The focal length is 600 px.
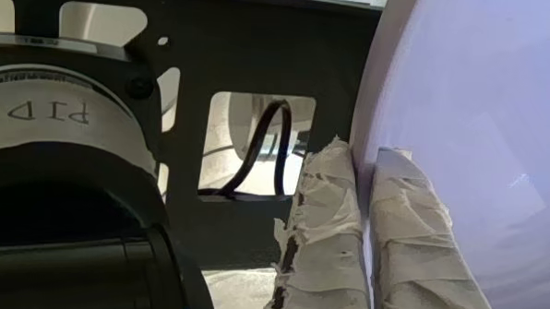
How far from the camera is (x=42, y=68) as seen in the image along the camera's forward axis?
9.34 inches

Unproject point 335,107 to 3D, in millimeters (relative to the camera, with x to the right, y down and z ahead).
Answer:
(31, -24, 308)

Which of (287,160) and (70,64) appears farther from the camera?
(287,160)

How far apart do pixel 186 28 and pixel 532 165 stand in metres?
0.15

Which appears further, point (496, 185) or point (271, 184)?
point (271, 184)

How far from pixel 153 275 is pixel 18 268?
0.102ft

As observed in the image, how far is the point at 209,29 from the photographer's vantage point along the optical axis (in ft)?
0.89

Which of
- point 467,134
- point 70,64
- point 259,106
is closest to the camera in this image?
point 467,134

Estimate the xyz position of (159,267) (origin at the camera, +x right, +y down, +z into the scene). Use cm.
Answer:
(-2.9, 2.9, 15.2)

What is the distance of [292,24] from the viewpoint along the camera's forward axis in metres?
0.28

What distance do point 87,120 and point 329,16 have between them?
0.422ft

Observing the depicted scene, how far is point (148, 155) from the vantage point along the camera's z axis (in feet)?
0.76

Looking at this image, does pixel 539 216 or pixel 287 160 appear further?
pixel 287 160

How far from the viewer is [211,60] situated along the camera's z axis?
278 millimetres

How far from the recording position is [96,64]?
246 mm

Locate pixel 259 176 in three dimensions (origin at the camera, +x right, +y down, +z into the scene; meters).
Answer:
(-0.008, 0.012, 0.323)

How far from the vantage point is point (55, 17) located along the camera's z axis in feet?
0.82

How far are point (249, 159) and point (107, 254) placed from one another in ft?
0.54

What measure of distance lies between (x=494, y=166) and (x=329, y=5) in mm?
130

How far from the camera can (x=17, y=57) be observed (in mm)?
236

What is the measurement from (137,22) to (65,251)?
0.469 ft

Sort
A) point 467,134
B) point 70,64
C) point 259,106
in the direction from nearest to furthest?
point 467,134, point 70,64, point 259,106

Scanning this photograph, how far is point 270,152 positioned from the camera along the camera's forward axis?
0.32m
